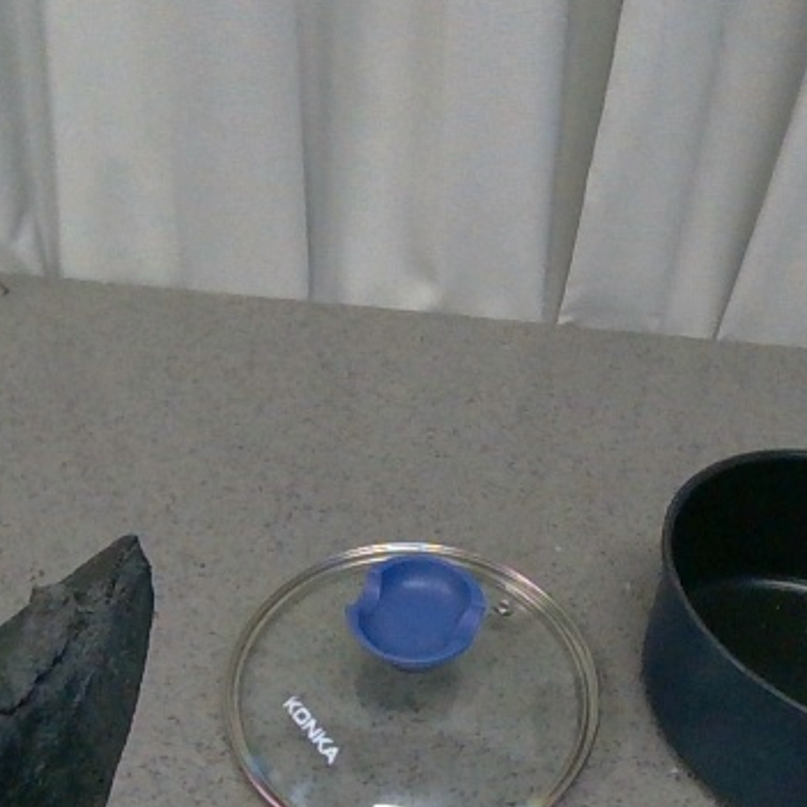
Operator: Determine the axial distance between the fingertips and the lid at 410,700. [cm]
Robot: Roughly 21.5 cm.
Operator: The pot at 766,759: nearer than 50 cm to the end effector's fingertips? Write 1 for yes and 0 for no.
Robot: 1
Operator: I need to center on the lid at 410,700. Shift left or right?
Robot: Left.
